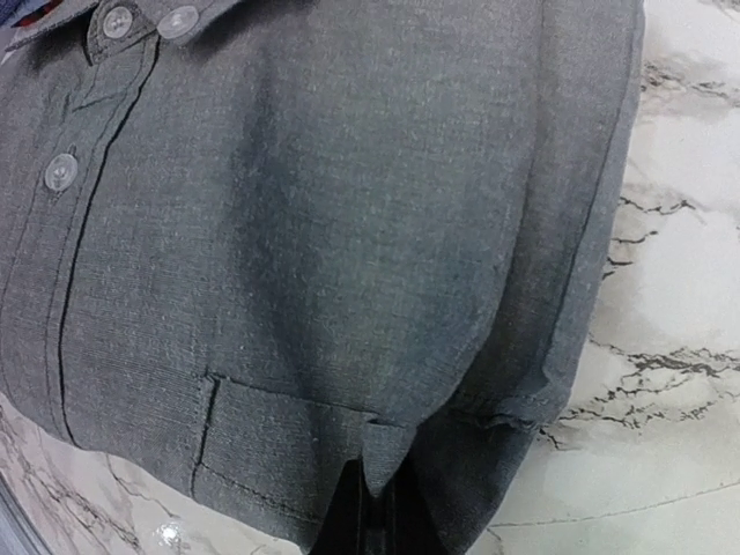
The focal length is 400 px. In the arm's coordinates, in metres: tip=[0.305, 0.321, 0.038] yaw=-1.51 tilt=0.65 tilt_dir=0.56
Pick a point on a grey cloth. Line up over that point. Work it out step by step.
Grey cloth: pixel (319, 253)
Spot straight below the gripper: (395, 444)
Offset right in the picture ≈ -0.010 m
Offset up in the picture ≈ 0.058 m
Picture right, in the arm's axes = (cos(yaw), sin(yaw)) = (cos(-1.51), sin(-1.51)) = (0.061, -0.998)
Picture up, in the arm's axes = (-sin(yaw), cos(yaw)) = (0.998, 0.061)
Move = offset right · picture right + offset up · picture up = -0.010 · (0.061, -0.998) + 0.058 · (0.998, 0.061) = (0.057, 0.014) m
Goal = tip + move = (0.305, 0.321) + (0.057, 0.014) = (0.362, 0.335) m
Distance to move = √(0.057² + 0.014²) = 0.059 m
Lined up before the move (within 0.02 m)? 0.059 ≥ 0.02, so no
